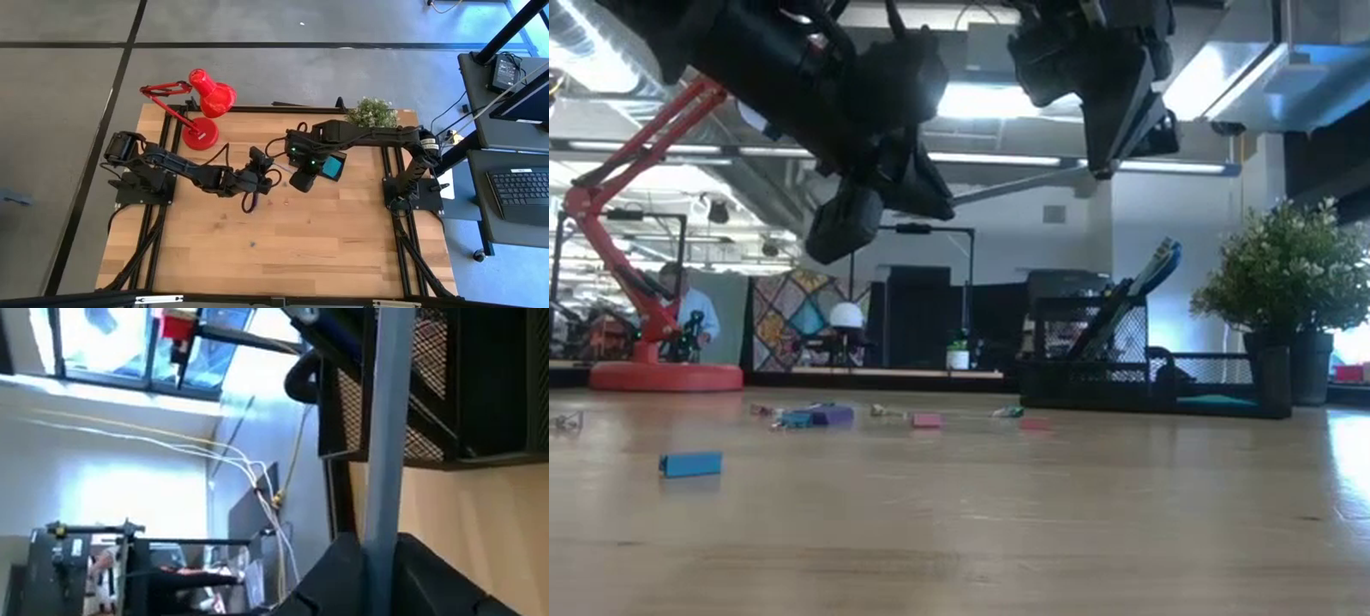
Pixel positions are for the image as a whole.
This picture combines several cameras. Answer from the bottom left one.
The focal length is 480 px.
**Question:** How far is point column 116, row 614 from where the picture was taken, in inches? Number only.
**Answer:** 113.6

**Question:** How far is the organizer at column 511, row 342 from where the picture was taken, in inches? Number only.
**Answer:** 10.6

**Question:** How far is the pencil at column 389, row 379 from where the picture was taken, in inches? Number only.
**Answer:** 3.7

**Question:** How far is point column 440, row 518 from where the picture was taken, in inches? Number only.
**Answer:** 12.8

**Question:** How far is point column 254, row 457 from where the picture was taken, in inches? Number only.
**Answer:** 150.6

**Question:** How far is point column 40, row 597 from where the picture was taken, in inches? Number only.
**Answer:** 112.2

